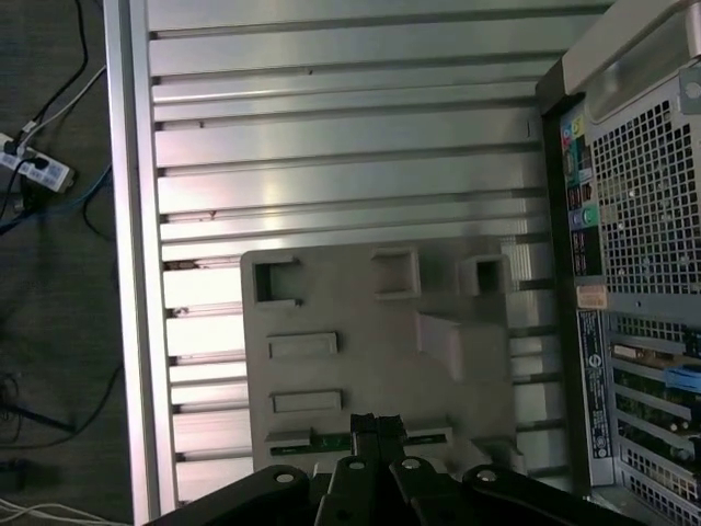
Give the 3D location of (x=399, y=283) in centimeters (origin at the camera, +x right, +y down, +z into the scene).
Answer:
(4.1, 1.1, 35.6)

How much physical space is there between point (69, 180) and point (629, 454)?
4.455 feet

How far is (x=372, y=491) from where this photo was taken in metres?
0.102

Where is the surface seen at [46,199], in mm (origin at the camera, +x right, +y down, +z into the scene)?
(-833, -192, 1184)

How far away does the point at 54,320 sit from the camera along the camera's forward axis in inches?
46.07

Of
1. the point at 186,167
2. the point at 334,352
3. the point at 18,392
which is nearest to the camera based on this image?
the point at 334,352

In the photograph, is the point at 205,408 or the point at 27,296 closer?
the point at 205,408

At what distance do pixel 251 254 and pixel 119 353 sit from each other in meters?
1.010

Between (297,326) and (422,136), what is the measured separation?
0.191 meters

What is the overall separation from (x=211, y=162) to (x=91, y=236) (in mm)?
1010

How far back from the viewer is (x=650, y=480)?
0.999 ft

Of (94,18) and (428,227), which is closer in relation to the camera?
(428,227)

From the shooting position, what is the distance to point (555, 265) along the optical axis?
1.155 ft

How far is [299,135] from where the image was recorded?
0.368 m

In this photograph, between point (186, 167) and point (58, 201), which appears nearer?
point (186, 167)

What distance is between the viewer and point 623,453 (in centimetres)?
33.0

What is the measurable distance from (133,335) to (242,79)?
23.5 cm

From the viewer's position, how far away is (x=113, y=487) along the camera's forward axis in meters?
1.158

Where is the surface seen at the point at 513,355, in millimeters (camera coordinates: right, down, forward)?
(139, 73, 365)

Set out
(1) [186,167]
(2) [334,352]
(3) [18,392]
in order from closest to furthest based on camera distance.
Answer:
1. (2) [334,352]
2. (1) [186,167]
3. (3) [18,392]

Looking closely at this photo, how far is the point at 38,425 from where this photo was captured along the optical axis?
115.7 centimetres

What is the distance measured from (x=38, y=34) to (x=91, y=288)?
0.740m

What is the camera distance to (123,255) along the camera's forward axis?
0.359m
